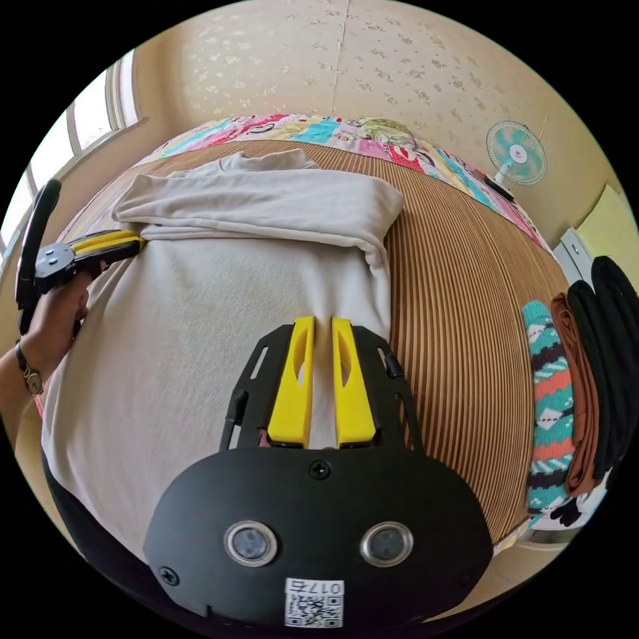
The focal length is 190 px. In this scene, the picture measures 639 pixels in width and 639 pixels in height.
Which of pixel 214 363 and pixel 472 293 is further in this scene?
pixel 472 293

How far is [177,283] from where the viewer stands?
0.480 feet

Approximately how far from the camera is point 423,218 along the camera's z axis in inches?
9.22

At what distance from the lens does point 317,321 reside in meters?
0.141

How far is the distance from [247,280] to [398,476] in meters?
0.164

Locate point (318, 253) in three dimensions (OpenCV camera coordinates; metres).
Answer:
(-0.001, -0.070, 0.169)

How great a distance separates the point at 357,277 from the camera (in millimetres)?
158

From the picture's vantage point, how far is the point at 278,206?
171 millimetres

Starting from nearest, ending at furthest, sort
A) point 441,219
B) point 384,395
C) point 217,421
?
point 384,395 → point 217,421 → point 441,219

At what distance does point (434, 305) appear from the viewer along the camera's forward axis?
16.6 centimetres

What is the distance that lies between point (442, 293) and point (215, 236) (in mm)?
254

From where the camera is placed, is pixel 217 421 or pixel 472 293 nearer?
pixel 217 421

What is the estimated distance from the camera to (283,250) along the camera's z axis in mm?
169

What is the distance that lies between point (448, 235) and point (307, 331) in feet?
0.904

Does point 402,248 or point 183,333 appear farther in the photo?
point 402,248

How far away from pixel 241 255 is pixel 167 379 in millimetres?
128

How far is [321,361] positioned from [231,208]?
7.87 inches

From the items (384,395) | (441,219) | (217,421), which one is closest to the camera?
(384,395)

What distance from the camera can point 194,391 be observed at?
114mm

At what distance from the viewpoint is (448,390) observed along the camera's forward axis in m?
0.133

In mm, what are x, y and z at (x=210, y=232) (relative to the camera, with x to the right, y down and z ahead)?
(-119, -104, 170)

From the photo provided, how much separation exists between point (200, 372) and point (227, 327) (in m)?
0.040

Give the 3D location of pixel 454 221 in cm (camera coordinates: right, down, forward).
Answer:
(24.2, -19.0, 25.1)
